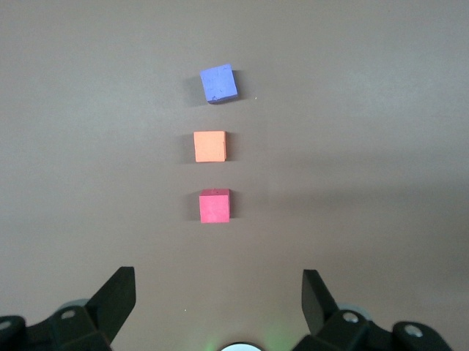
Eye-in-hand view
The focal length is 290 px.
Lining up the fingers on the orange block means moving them 45 millimetres to the left and 97 millimetres up.
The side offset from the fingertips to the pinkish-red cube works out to 37 millimetres to the left.
